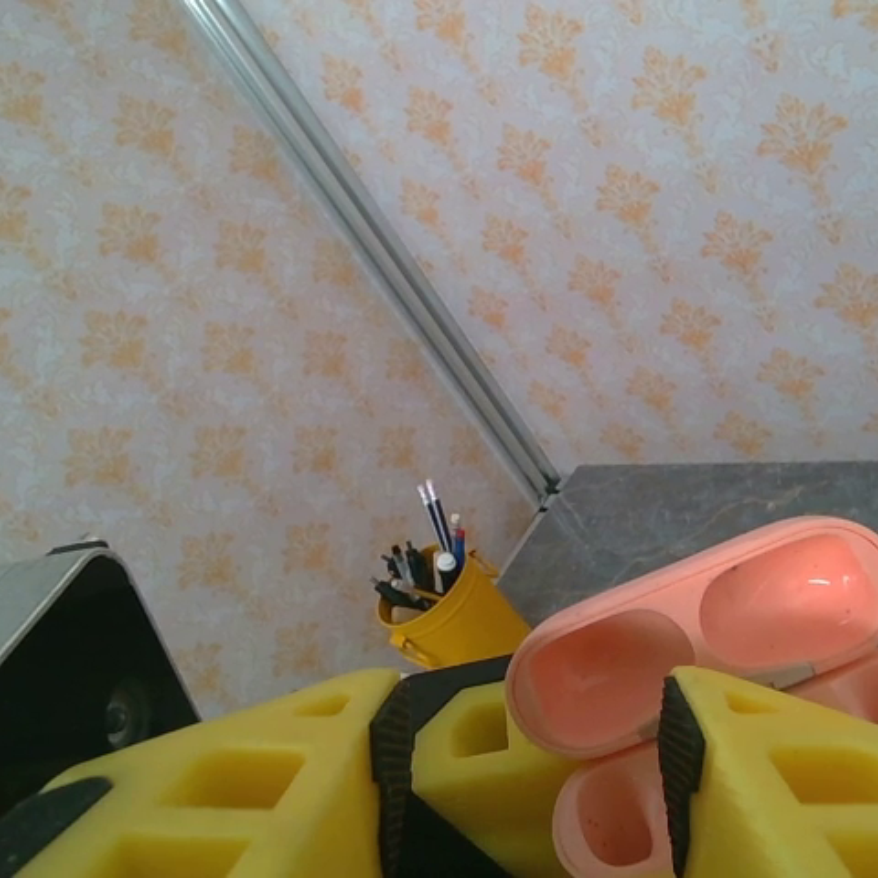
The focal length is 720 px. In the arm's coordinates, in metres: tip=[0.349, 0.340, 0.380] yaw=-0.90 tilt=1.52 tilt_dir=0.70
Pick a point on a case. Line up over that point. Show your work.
Case: pixel (710, 631)
Spot straight below the gripper: (626, 807)
Error right in the picture ≈ 0.022 m
Error up in the picture ≈ 0.015 m
Picture right, in the arm's axes = (cos(yaw), sin(yaw)) = (cos(-0.90), sin(-0.90)) = (0.622, -0.783)
Picture up, in the arm's axes = (-sin(yaw), cos(yaw)) = (0.783, 0.622)
Move = error right × picture right + error up × picture up = 0.022 × (0.622, -0.783) + 0.015 × (0.783, 0.622) = (0.025, -0.008) m
Goal = tip + move = (0.349, 0.340) + (0.025, -0.008) = (0.374, 0.332) m
Distance to move = √(0.025² + (-0.008)²) = 0.026 m
Lined up already (within 0.02 m)? 0.026 ≥ 0.02, so no
